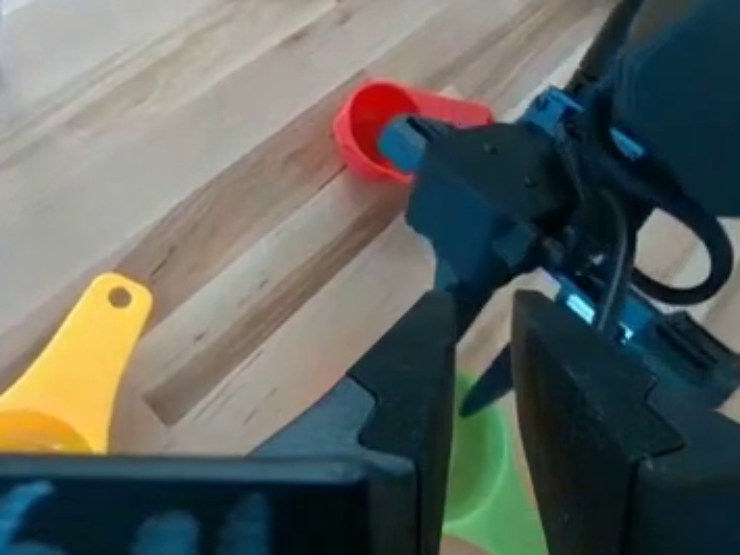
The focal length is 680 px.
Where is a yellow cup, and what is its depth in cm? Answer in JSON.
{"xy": [46, 418], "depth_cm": 28.7}
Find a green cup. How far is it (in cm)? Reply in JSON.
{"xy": [492, 520], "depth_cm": 34.7}
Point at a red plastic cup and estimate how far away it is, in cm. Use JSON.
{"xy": [380, 103], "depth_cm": 42.4}
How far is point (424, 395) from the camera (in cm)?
7.0
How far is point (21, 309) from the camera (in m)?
0.33
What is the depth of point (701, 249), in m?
0.55
